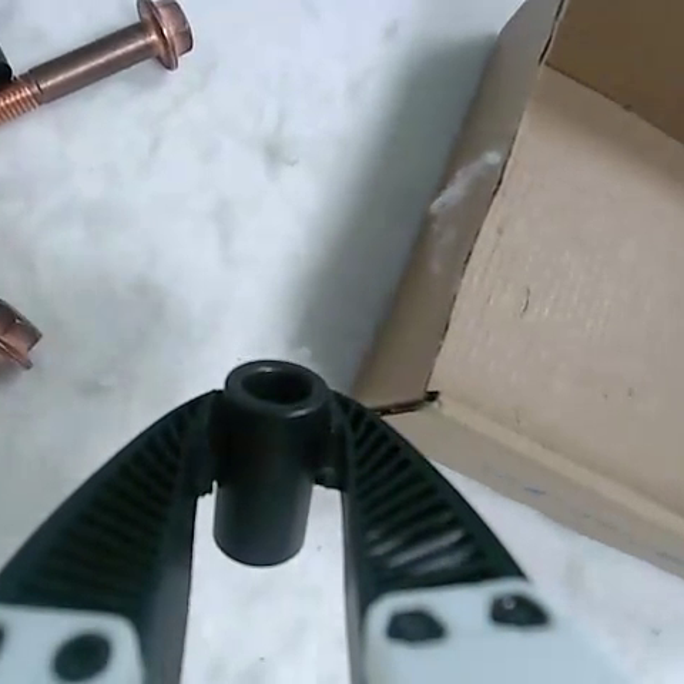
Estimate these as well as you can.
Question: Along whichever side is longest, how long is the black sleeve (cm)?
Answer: 4.1

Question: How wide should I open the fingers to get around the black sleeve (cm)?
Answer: 2.0

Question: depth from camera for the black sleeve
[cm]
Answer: 12.1

